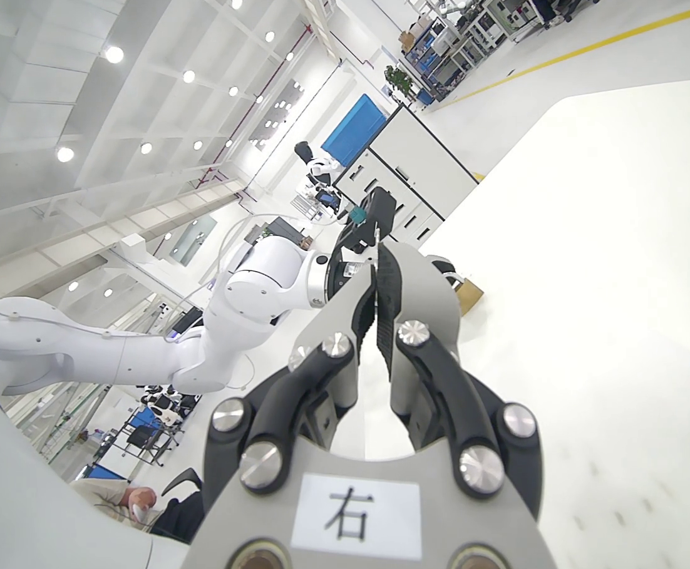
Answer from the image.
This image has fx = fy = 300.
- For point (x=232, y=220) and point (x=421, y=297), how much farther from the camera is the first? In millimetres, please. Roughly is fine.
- 6876 mm
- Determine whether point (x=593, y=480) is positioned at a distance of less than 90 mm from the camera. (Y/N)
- N
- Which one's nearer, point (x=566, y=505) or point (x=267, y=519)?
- Point (x=267, y=519)
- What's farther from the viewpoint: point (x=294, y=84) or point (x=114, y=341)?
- Point (x=294, y=84)
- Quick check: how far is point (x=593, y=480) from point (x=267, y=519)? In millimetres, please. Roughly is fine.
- 242 mm
